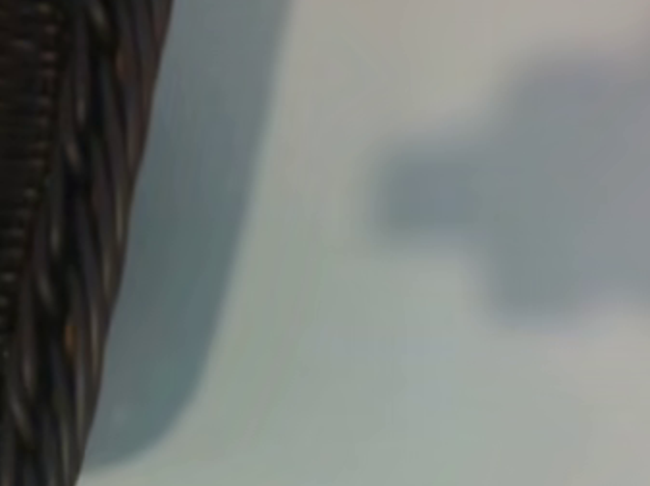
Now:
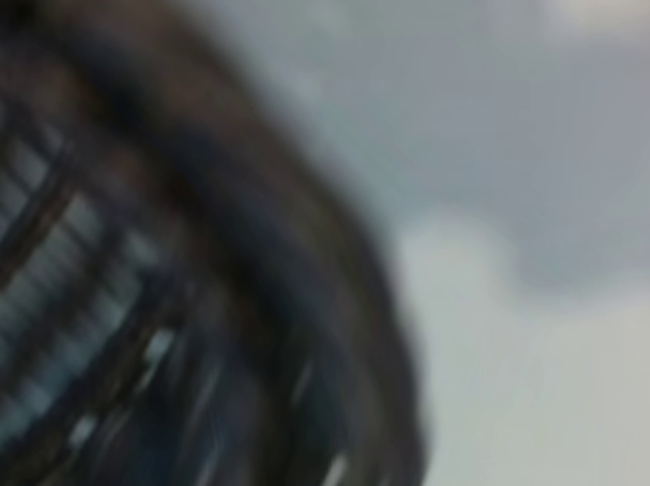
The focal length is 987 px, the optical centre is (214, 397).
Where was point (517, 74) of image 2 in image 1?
[499, 120]
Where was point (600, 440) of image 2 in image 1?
[583, 483]
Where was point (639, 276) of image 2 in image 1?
[620, 320]
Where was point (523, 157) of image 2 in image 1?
[505, 201]
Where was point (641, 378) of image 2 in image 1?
[623, 421]
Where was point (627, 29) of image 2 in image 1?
[607, 77]
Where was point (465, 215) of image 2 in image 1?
[448, 258]
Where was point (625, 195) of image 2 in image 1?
[606, 240]
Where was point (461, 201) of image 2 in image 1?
[444, 245]
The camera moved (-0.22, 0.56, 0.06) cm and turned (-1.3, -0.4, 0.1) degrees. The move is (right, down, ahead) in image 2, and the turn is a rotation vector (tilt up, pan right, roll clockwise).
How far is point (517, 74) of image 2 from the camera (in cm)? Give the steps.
Same point in image 1: (499, 120)
Lens distortion: small
With the camera's turn undone = (499, 120) rotated by (1.3, 0.4, -0.1) degrees = (508, 95)
Shift in y = 95 - 74 = 21 px
Pixels from centre = 95 - 397 = -302 px
Depth = (focal length * move down - pixels from centre * move ahead) / shift = (987 * 0.56 - (-302) * 0.06) / 21 = (552.72 - (-18.12)) / 21 = 570.84 / 21 = 27.2 cm
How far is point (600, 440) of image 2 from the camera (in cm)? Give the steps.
Same point in image 1: (583, 483)
Lens distortion: small
With the camera's turn undone = (583, 483) rotated by (1.3, 0.4, -0.1) degrees = (590, 460)
Shift in y = 460 - 440 = 20 px
Pixels from centre = 460 - 397 = 63 px
Depth = (focal length * move down - pixels from centre * move ahead) / shift = (987 * 0.56 - 63 * 0.06) / 20 = (552.72 - 3.78) / 20 = 548.94 / 20 = 27.4 cm
